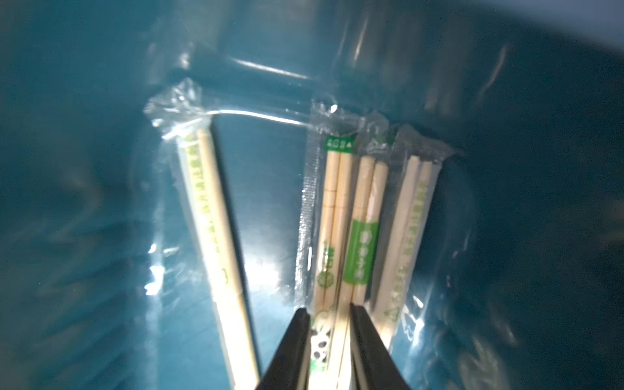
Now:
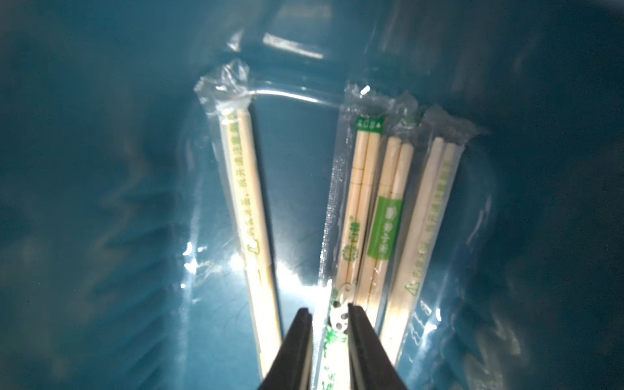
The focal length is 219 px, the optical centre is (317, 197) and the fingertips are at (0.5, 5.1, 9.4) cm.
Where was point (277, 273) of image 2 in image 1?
[250, 299]
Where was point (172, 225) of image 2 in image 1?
[129, 257]
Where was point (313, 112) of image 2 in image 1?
[280, 131]
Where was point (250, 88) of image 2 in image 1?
[207, 108]
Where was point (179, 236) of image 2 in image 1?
[140, 266]
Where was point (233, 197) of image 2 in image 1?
[196, 225]
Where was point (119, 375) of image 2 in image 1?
out of view
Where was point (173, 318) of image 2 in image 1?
[138, 353]
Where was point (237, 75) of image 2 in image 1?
[190, 97]
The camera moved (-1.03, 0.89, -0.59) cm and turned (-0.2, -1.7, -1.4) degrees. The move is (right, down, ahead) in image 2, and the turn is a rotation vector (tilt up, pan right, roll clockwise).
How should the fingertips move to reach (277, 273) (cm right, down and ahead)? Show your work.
In image 1: (250, 299)
Lens distortion: small
Without the rotation = (250, 299) rotated by (0.2, 1.7, 1.4) degrees = (255, 296)
Shift in y = 296 − 273 = 23 px
Pixels from centre = 296 − 197 = 99 px
Depth = (focal length × move down − pixels from centre × move ahead) / shift = (219 × 0.89 − 99 × (-0.59)) / 23 = (194.91 − (-58.41)) / 23 = 253.32 / 23 = 11.0 cm
Right of the camera ≈ -2.0 cm
Down from the camera ≈ 3.5 cm
From the fingertips = (right, down, depth) − fingertips = (-2.0, 3.5, 11.0) − (0.5, 5.1, 9.4) = (-2.5, -1.6, 1.6) cm
Would closing now pinch that exact spot? no
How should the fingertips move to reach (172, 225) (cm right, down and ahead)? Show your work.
In image 1: (129, 257)
Lens distortion: small
Without the rotation = (129, 257) rotated by (0.2, 1.7, 1.4) degrees = (139, 250)
Shift in x = 139 − 172 = -33 px
Pixels from centre = 139 − 317 = -178 px
Depth = (focal length × move right − pixels from centre × move ahead) / shift = (219 × (-1.03) − (-178) × (-0.59)) / (-33) = (-225.57 − 105.02) / (-33) = -330.59 / (-33) = 10.0 cm
Right of the camera = (x − centre x) × depth / focal length = (172 − 317) × 10.0 / 219 = -6.6 cm
Down from the camera = (y − centre y) × depth / focal length = (225 − 197) × 10.0 / 219 = 1.3 cm
From the fingertips = (right, down, depth) − fingertips = (-6.6, 1.3, 10.0) − (0.5, 5.1, 9.4) = (-7.1, -3.8, 0.6) cm
Would closing now pinch that exact spot? no
